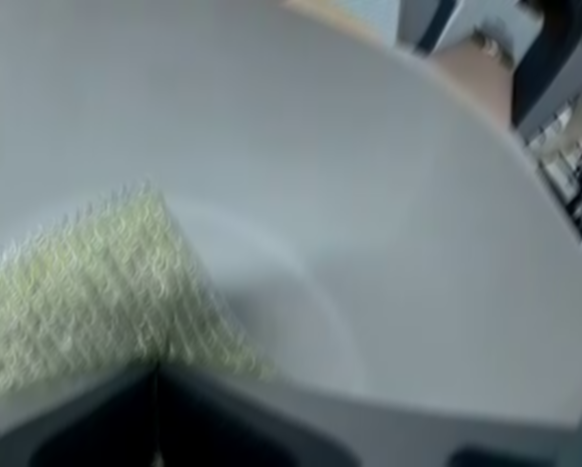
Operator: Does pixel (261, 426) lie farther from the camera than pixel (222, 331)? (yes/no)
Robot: no
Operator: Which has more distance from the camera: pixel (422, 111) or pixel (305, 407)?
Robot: pixel (422, 111)
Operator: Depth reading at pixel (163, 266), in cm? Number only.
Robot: 12.3
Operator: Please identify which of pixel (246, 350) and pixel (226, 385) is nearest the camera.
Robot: pixel (226, 385)
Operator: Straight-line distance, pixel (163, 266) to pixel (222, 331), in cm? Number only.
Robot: 3.6
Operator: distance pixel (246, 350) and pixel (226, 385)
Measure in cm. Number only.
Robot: 4.4
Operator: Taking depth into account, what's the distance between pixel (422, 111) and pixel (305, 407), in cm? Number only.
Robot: 13.3
